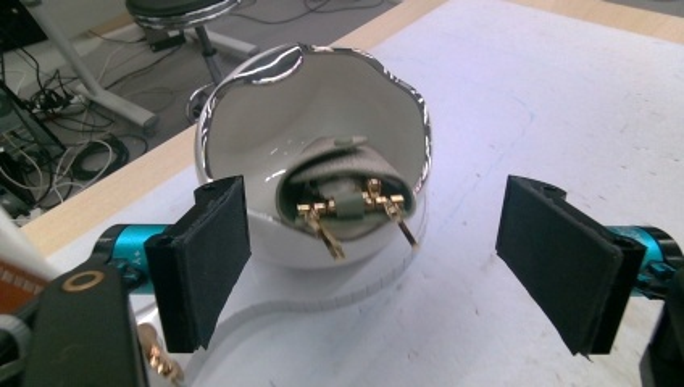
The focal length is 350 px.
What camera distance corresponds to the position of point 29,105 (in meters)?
1.504

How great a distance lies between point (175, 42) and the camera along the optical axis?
1796 millimetres

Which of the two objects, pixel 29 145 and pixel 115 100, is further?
pixel 115 100

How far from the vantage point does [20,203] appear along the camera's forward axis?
3.739ft

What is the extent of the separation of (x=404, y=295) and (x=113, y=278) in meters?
0.185

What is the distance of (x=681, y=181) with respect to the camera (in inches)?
10.56

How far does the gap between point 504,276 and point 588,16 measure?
425mm

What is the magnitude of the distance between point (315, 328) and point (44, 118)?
1.814 meters

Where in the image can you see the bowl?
(313,145)

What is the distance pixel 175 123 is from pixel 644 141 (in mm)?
1416

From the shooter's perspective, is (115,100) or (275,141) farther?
(115,100)

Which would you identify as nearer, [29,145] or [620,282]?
[620,282]

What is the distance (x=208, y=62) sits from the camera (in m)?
1.129

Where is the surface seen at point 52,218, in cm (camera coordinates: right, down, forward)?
(-25.5, 2.2, 30.5)

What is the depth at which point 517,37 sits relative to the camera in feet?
1.416

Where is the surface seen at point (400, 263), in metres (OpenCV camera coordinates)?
(0.039, 0.046, 0.230)

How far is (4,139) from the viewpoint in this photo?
1189 millimetres

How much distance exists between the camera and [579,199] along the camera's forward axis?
263 millimetres
